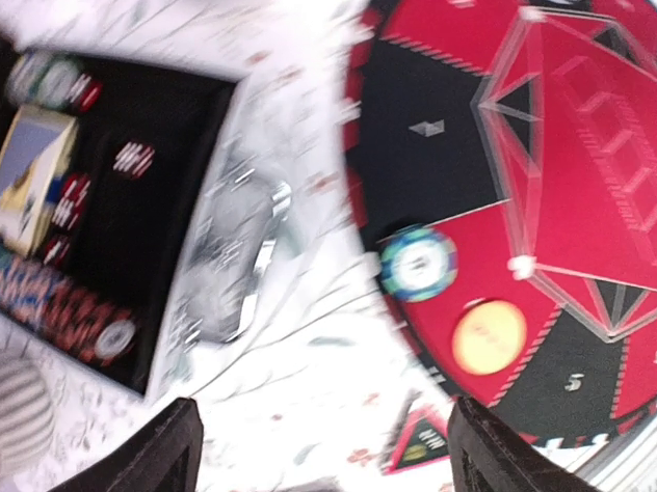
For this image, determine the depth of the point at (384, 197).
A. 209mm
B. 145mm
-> A
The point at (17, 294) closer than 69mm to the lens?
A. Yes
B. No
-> B
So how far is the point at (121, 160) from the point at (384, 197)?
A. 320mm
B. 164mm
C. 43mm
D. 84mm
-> B
